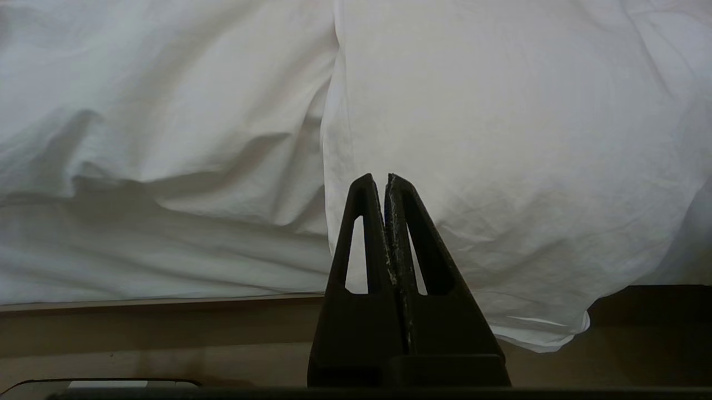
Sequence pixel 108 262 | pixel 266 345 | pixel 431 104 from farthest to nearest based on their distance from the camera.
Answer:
pixel 266 345 → pixel 108 262 → pixel 431 104

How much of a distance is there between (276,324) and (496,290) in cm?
98.8

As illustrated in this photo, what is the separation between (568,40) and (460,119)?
0.11 m

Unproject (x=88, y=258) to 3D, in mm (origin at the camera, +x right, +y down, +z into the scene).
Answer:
(-224, 47, 294)

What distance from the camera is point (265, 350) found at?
3.613 ft

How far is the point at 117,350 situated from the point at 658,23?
1.29 metres

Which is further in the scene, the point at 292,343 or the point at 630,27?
the point at 292,343

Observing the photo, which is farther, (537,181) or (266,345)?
(266,345)

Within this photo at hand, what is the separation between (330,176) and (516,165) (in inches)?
5.09

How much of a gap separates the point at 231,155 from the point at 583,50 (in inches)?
10.64

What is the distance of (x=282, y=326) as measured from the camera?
1.17 metres

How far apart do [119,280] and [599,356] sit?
116.2 cm

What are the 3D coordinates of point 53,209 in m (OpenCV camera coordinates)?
(-0.231, 0.005, 0.268)

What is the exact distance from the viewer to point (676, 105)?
0.876 feet

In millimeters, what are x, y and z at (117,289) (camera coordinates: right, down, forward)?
(-211, 77, 311)

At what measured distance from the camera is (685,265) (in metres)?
0.33

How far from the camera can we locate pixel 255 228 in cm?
34.1

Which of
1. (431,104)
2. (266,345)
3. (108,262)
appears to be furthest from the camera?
(266,345)

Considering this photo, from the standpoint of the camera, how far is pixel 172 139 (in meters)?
0.26

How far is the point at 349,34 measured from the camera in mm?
256

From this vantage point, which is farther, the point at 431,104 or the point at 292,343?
the point at 292,343

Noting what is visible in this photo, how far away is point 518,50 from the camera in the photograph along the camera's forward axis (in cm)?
25.2

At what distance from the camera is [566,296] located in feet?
1.11
